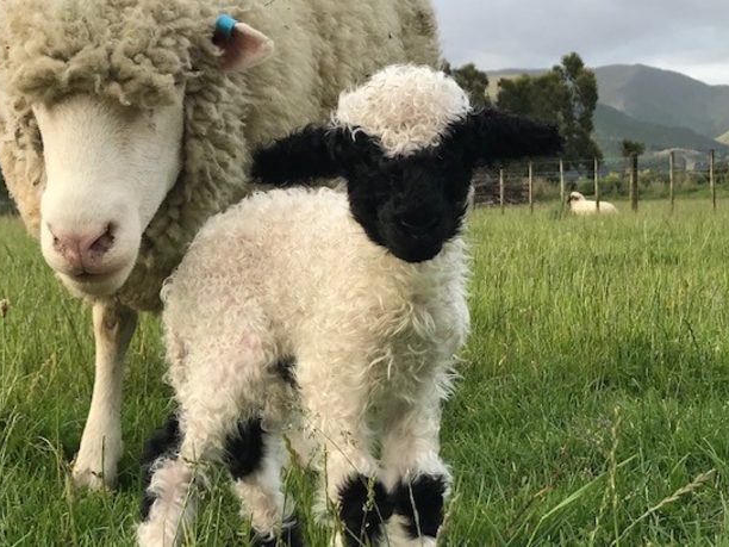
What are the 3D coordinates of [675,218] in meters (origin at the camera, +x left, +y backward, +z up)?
(-4.17, -10.98, 0.73)

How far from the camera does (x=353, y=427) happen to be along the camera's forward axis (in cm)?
186

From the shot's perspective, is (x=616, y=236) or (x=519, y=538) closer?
(x=519, y=538)

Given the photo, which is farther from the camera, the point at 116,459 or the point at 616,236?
the point at 616,236

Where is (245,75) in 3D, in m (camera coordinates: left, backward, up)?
(0.40, -2.77, 0.67)

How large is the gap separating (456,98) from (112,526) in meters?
1.37

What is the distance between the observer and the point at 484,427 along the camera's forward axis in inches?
117

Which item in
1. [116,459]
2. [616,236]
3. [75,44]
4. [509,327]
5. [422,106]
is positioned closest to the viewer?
[422,106]

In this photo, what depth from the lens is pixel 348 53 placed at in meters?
3.52

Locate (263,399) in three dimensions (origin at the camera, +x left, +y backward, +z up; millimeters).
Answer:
(258, -2092, -323)

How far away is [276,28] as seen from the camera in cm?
301

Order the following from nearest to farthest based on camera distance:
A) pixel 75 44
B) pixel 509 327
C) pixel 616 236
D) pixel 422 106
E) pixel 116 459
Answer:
pixel 422 106, pixel 75 44, pixel 116 459, pixel 509 327, pixel 616 236

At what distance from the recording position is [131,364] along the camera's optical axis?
373 cm

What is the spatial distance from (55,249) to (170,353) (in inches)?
17.7

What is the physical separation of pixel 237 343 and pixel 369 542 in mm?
572

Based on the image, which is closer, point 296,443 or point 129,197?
point 129,197

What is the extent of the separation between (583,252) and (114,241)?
5.78m

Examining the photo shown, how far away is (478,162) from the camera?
186 centimetres

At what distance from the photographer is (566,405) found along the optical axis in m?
3.06

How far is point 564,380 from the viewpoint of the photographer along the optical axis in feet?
11.2

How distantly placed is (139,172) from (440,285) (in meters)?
0.91

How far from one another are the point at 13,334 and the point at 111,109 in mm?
1833

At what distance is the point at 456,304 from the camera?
194 centimetres
